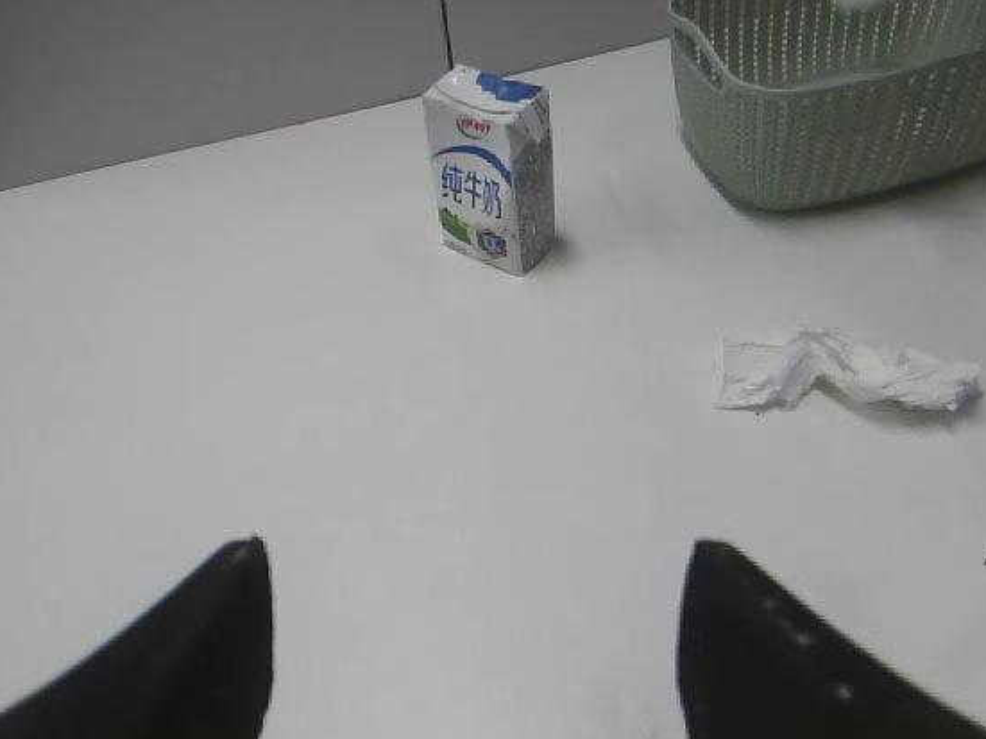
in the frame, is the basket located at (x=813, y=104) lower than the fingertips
no
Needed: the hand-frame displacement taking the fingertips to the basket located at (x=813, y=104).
18.7 cm right; 4.1 cm up; 40.0 cm forward
